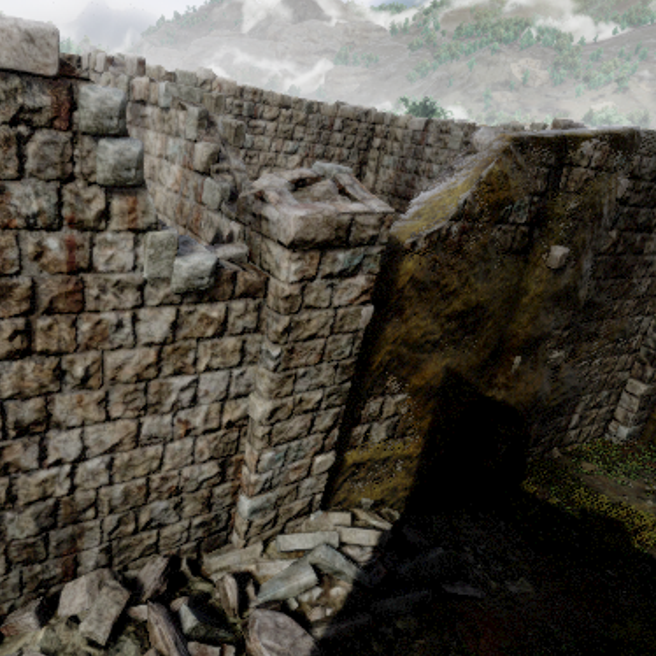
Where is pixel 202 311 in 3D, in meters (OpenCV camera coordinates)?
(-1.34, -0.17, 5.81)

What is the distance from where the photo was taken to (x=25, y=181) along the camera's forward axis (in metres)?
4.35

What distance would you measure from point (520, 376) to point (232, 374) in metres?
5.28

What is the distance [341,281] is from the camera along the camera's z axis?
636 cm

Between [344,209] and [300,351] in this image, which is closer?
[344,209]

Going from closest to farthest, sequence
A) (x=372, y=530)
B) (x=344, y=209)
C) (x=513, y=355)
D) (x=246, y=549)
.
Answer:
1. (x=344, y=209)
2. (x=246, y=549)
3. (x=372, y=530)
4. (x=513, y=355)

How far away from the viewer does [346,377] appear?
7.13 m

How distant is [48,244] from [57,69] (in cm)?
140

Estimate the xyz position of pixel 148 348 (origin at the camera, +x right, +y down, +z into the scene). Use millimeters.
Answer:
(-1862, 208, 5581)

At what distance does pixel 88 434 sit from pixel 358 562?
4296 millimetres

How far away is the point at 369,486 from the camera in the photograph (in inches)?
346

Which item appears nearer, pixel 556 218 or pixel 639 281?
pixel 556 218

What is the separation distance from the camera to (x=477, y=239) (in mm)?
7988

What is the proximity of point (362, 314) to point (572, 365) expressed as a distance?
6.23m

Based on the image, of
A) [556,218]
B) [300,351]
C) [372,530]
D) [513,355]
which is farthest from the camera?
[513,355]

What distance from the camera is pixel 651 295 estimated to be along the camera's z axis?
12169 millimetres

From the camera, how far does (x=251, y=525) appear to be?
7244mm

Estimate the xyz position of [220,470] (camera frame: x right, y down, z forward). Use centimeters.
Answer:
(-137, 179, 684)

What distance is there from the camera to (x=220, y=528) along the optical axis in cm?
726

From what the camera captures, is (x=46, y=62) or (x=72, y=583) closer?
(x=46, y=62)

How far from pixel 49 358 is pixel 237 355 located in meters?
2.04

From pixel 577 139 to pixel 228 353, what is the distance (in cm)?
576

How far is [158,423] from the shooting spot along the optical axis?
6002 millimetres
